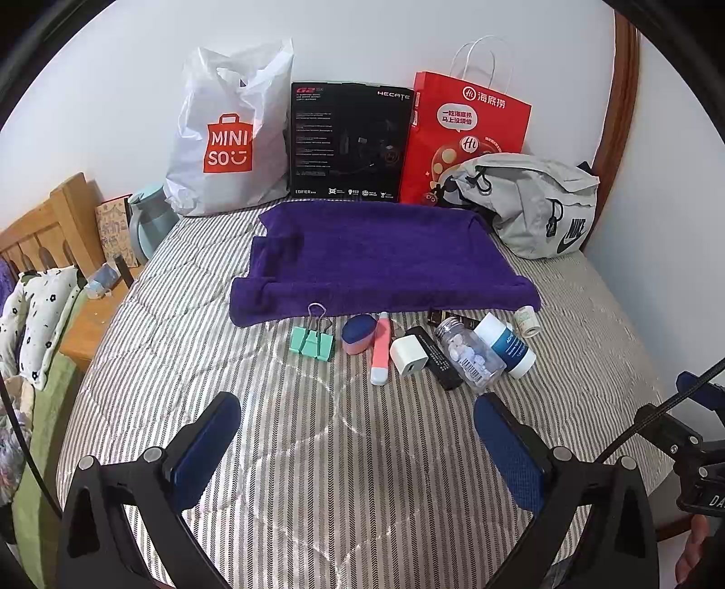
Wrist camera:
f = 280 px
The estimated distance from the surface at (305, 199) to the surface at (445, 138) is 28.9 cm.
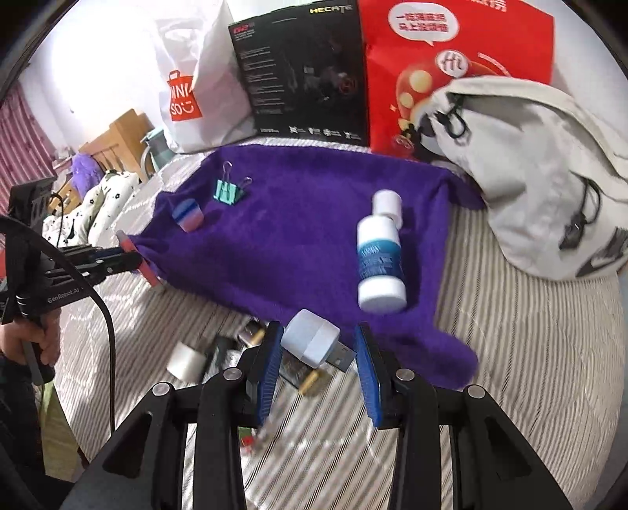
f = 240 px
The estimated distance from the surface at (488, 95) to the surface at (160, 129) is 65.1 cm.
